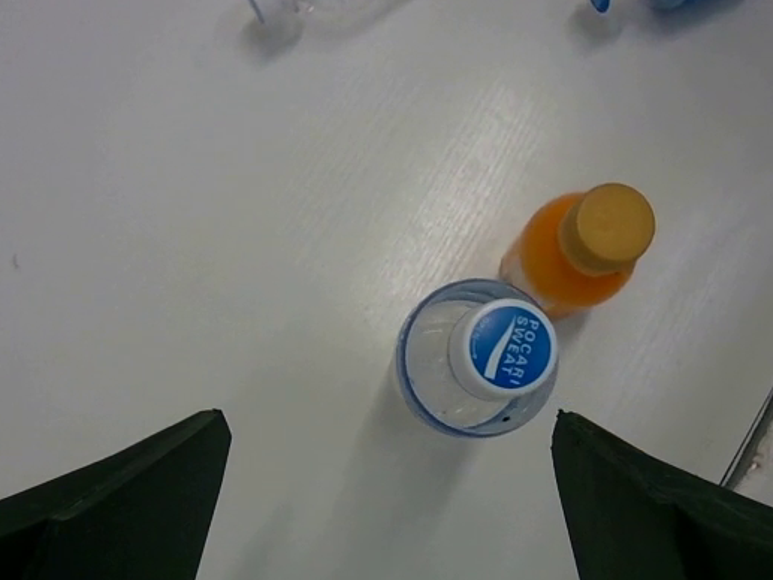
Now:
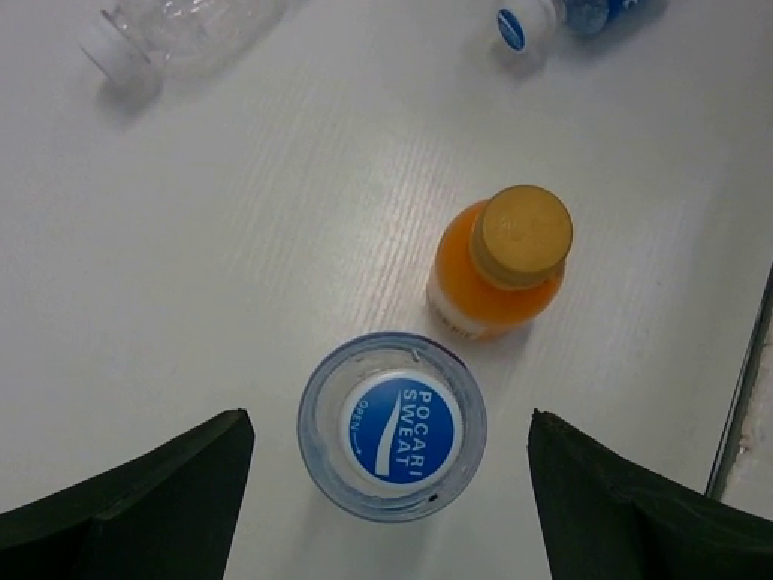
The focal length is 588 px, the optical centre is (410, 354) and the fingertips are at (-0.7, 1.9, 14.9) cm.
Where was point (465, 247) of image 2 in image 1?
[555, 227]
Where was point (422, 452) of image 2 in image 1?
[523, 366]
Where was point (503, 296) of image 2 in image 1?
[577, 279]
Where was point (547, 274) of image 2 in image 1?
[621, 266]
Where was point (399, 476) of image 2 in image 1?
[502, 381]
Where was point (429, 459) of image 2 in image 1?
[528, 373]
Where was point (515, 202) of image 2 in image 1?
[611, 197]
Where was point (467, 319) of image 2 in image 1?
[538, 292]
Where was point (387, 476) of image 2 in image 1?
[493, 377]
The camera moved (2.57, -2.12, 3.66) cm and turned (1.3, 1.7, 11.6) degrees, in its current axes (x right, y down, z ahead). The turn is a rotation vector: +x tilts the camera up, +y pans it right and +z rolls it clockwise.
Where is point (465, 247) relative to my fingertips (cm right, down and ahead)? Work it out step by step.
Same point in image 1: (555, 227)
Lens distortion: small
Corrected for the turn = (555, 227) rotated by (-1.3, -1.7, -11.6) degrees = (509, 217)
Parallax in x = 509 - 465 = 44 px
Pixels from centre = 509 - 410 = 99 px
Depth = (focal length * move right - pixels from centre * move ahead) / parallax = (588 * 2.57 - 99 * 3.66) / 44 = (1511.16 - 362.34) / 44 = 1148.82 / 44 = 26.1 cm
Right of the camera = (x - centre x) * depth / focal length = (465 - 410) * 26.1 / 588 = 2.4 cm
Down from the camera = (y - centre y) * depth / focal length = (247 - 354) * 26.1 / 588 = -4.7 cm
From the fingertips = (right, down, depth) - fingertips = (2.4, -4.7, 26.1) - (-0.7, 1.9, 14.9) = (3.1, -6.6, 11.2) cm
Would the fingertips close on that exact spot? no
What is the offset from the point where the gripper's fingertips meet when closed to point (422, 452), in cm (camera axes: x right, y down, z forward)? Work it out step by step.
Same point in image 1: (523, 366)
Lens distortion: small
Corrected for the turn = (523, 366) rotated by (-1.3, -1.7, -11.6) degrees = (507, 358)
Parallax in y = 358 - 452 = -94 px
Pixels from centre = 358 - 354 = 4 px
Depth = (focal length * move down - pixels from centre * move ahead) / parallax = (588 * (-2.12) - 4 * 3.66) / (-94) = (-1246.56 - 14.64) / (-94) = -1261.2 / (-94) = 13.4 cm
Right of the camera = (x - centre x) * depth / focal length = (422 - 410) * 13.4 / 588 = 0.3 cm
Down from the camera = (y - centre y) * depth / focal length = (452 - 354) * 13.4 / 588 = 2.2 cm
From the fingertips = (right, down, depth) - fingertips = (0.3, 2.2, 13.4) - (-0.7, 1.9, 14.9) = (1.0, 0.3, -1.5) cm
Would the fingertips close on that exact spot? yes
